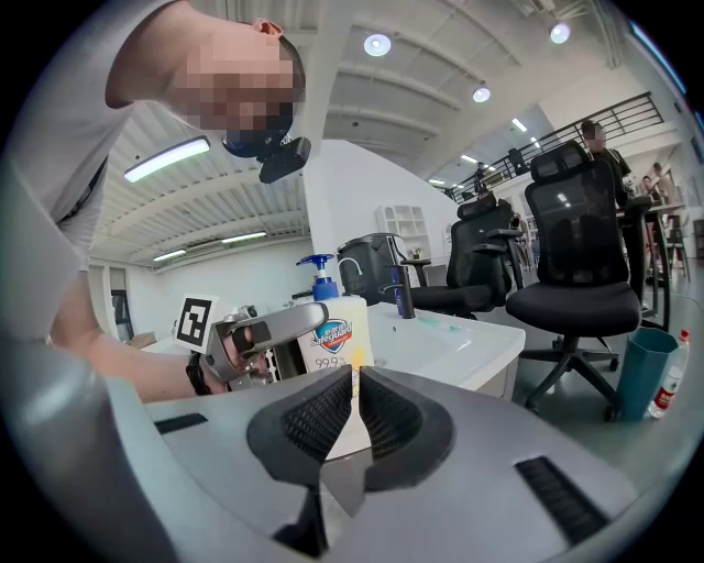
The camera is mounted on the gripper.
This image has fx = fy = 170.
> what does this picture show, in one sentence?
it's a fisheye view from a gripper facing a soap pump bottle by a white sink, with a person leaning over on the left and office chairs in the background.
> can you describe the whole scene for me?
a gripper is reaching toward a safeguard pump bottle beside a white sink, while a person in a white top leans in from the left with another gripper device in hand. behind the sink there are black mesh office chairs, a teal bin and a plastic bottle on the floor. further back there are more people and a railing under a high white ceiling with lights.
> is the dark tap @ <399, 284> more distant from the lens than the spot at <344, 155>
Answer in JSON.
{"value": false}
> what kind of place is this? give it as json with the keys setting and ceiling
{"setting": "large indoor workspace", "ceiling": "high and white with lights"}
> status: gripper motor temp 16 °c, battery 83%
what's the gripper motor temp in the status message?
the gripper motor temp is 16 °c.
